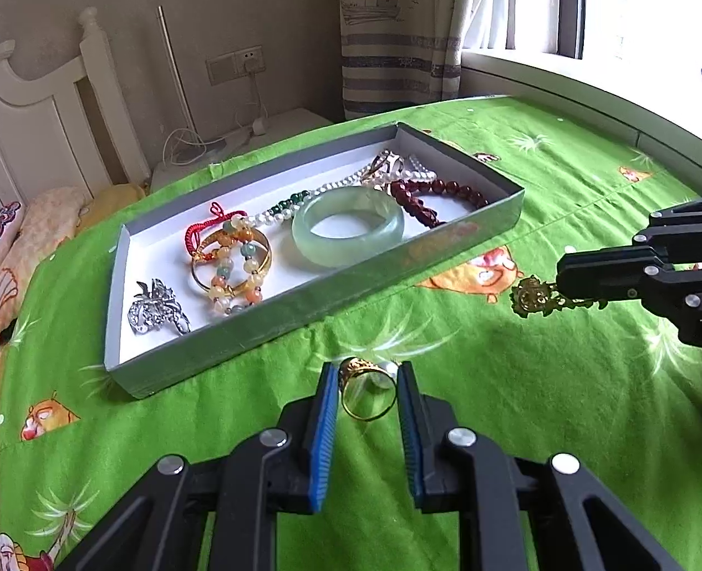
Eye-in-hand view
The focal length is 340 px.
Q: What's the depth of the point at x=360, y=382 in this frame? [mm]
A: That's 165 millimetres.
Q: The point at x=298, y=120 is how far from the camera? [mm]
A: The camera is 909 millimetres from the point at x=298, y=120.
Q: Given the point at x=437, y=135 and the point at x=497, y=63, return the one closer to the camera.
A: The closer one is the point at x=437, y=135.
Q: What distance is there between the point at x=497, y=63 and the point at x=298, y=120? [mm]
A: It comes to 589 millimetres.
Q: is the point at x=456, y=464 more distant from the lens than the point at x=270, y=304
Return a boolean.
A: False
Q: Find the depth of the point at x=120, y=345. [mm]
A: 176 millimetres from the camera.
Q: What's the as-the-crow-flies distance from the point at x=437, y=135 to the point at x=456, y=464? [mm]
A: roughly 380 millimetres
